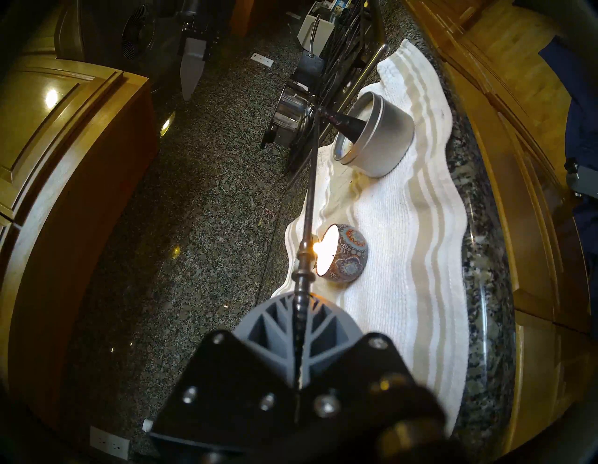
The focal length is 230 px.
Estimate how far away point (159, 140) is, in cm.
72.4
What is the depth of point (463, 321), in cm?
11.5
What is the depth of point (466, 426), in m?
0.092
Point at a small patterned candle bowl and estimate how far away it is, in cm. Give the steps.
Location: (341, 252)
Edges: (341, 224), (341, 283)
Apparent span = 283 − 224 = 59 px
True span ≈ 5.8 cm
Depth = focal length × true span ÷ apparent span = 230 × 5.8 ÷ 59 = 22.6 cm
